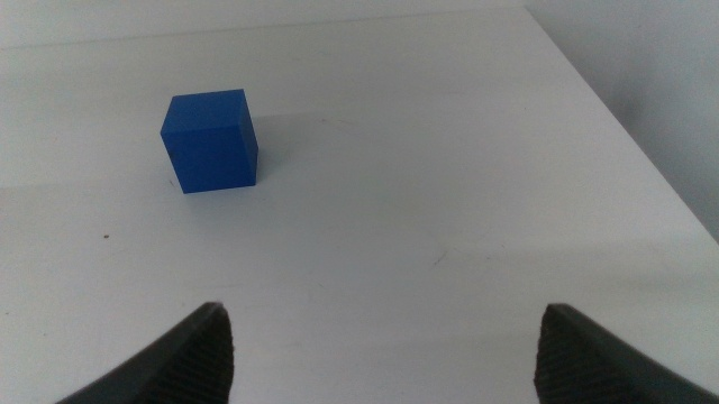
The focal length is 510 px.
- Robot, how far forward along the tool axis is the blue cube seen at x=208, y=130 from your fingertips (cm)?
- 23.1 centimetres.
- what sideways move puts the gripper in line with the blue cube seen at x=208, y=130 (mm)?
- About 108 millimetres left.
